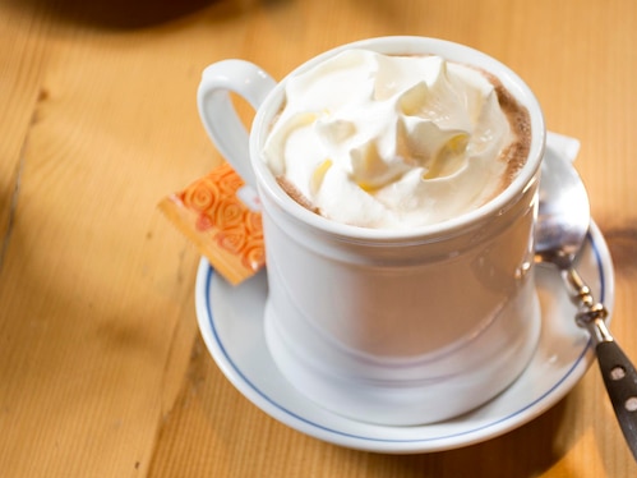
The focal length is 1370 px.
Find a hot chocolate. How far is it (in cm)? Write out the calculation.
Pixel: (396, 138)
Edge pixels: (266, 141), (529, 136)
Apparent size = √((529 - 266)² + (141 - 136)²) = 263 px
Actual size ≈ 8.0 cm
Distance = focal length × actual size / apparent size = 1370 × 8.0 / 263 = 41.7 cm
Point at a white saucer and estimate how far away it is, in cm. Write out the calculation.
Pixel: (479, 424)
Edge pixels: (218, 363), (590, 359)
Apparent size = √((590 - 218)² + (363 - 359)²) = 372 px
Actual size ≈ 12.4 cm
Distance = focal length × actual size / apparent size = 1370 × 12.4 / 372 = 45.7 cm
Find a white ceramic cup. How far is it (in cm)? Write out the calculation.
Pixel: (389, 279)
Edge pixels: (232, 60), (485, 401)
Apparent size = √((485 - 232)² + (401 - 60)²) = 425 px
Actual size ≈ 13.5 cm
Distance = focal length × actual size / apparent size = 1370 × 13.5 / 425 = 43.5 cm
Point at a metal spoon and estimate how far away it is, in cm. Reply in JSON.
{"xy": [591, 316], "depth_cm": 45.9}
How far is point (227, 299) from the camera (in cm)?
48.6
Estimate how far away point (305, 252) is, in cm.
41.6
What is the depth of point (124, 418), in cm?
47.1
